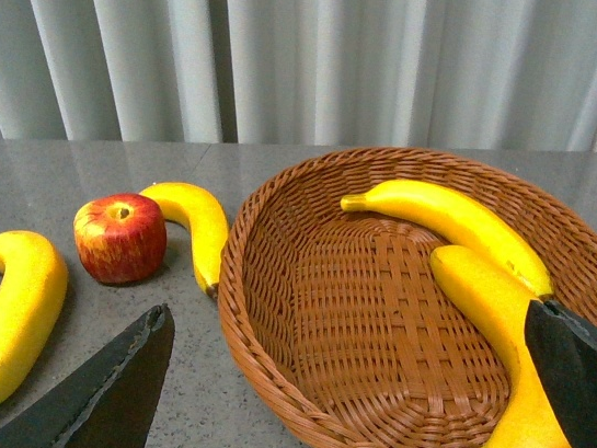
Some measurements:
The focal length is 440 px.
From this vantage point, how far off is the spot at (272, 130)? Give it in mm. about 658 mm
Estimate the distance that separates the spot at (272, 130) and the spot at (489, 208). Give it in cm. about 36.5 cm
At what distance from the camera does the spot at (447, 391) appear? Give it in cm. about 25.9 cm
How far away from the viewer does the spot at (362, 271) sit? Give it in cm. about 35.7 cm
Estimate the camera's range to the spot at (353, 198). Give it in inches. about 16.0 in
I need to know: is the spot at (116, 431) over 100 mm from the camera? nope
